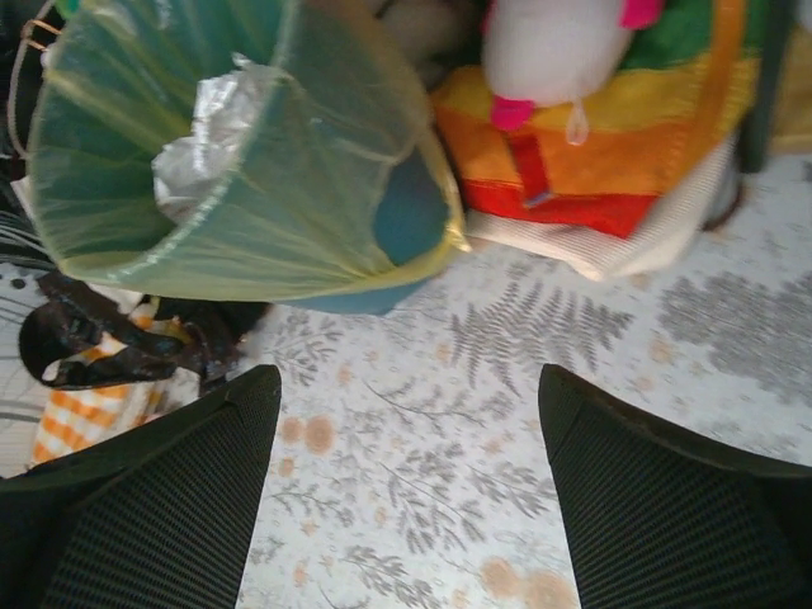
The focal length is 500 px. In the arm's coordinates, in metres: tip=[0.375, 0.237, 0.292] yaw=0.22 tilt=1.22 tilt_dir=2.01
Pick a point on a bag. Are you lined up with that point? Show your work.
Bag: at (230, 216)
Spot straight below the gripper: (600, 419)
Gap right in the picture: about -0.113 m
Gap up in the picture: about 0.091 m
Picture right, in the arm's axes = (cos(yaw), sin(yaw)) = (cos(0.22), sin(0.22)) = (0.976, 0.218)
Picture up, in the arm's axes = (-sin(yaw), cos(yaw)) = (-0.218, 0.976)
Move = gap right * picture right + gap up * picture up = -0.113 * (0.976, 0.218) + 0.091 * (-0.218, 0.976) = (-0.130, 0.064) m
New position = tip + move = (0.375, 0.237) + (-0.130, 0.064) = (0.245, 0.301) m
Distance to move = sqrt((-0.130)^2 + 0.064^2) = 0.145 m
Lined up (within 0.02 m)? 0.145 >= 0.02, so no
